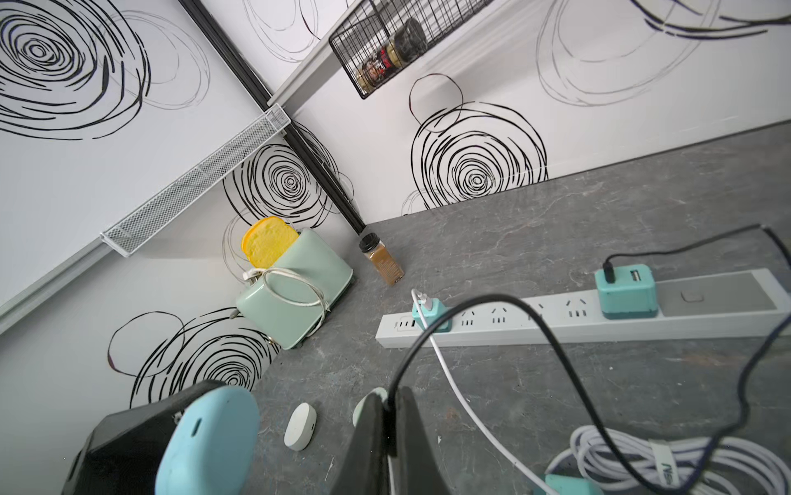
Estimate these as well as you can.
The z-distance from the camera to the teal charger at (627, 298) is 276 mm.
Ignoring sideways offset, the power strip is ahead of the fingertips along the gripper's axis by 147 mm.
Measured sideways from the fingers, the position of the teal charger at (627, 298) is 234 mm to the right.
The power strip is positioned to the gripper's right.
